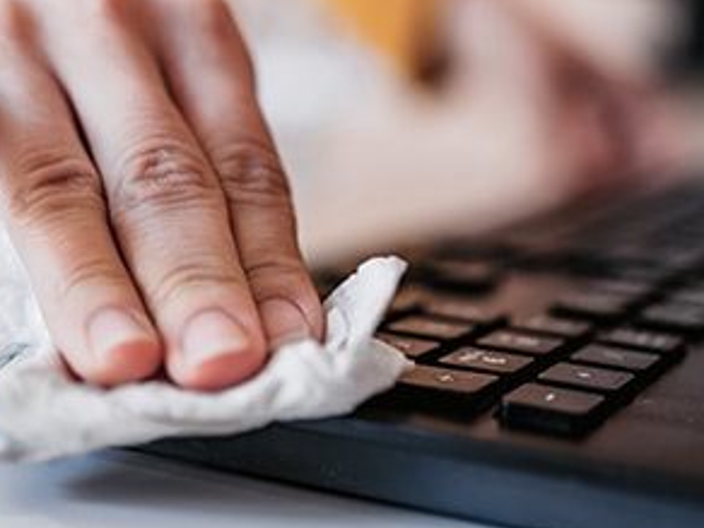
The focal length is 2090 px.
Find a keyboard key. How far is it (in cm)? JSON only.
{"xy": [553, 411], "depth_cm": 39.4}
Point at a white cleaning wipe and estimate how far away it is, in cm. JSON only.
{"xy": [136, 408], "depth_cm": 38.8}
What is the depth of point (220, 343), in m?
0.396
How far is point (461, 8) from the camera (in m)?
0.934
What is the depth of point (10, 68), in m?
0.455
